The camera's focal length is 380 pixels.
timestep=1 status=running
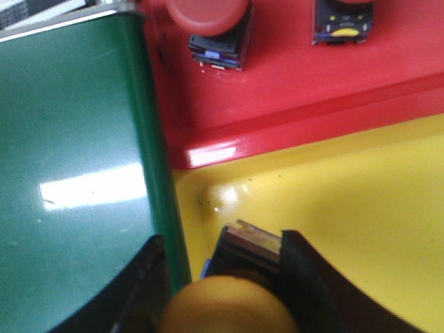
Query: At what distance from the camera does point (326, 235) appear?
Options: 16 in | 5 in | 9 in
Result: 9 in
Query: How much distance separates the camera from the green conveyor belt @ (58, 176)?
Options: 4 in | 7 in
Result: 7 in
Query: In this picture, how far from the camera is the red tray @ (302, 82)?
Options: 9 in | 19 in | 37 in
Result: 9 in
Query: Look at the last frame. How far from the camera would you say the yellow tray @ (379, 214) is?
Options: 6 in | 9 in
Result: 9 in
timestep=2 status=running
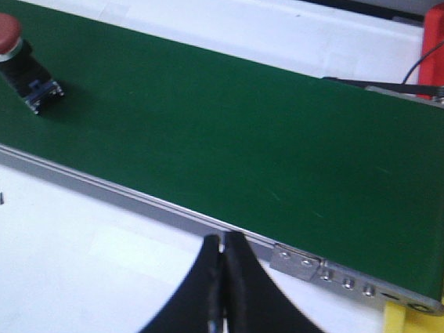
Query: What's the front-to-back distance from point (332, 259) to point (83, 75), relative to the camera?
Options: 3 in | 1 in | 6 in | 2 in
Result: 3 in
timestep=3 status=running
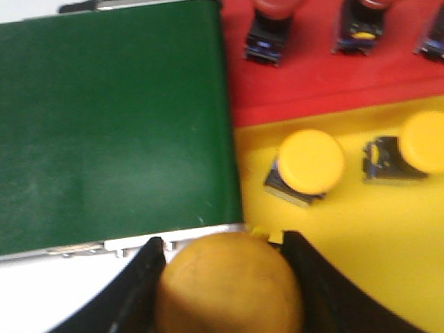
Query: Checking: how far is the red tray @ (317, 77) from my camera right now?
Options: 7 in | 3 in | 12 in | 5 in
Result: 12 in
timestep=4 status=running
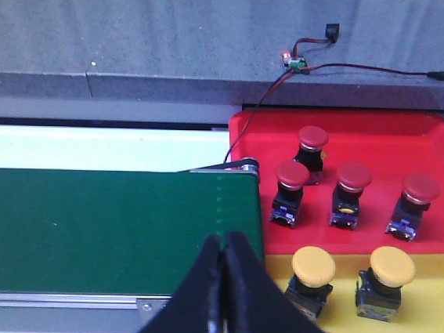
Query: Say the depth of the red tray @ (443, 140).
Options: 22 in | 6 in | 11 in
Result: 22 in
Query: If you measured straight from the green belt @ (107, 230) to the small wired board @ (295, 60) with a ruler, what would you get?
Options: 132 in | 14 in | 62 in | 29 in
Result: 14 in
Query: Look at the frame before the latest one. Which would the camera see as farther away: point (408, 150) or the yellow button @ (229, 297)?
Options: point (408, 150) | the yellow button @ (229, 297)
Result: point (408, 150)
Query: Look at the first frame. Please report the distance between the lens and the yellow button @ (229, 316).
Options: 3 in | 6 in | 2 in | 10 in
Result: 3 in
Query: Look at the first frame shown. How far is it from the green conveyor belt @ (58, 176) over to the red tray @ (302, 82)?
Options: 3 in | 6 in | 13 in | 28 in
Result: 6 in
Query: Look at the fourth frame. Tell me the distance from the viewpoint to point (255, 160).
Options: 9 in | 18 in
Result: 18 in
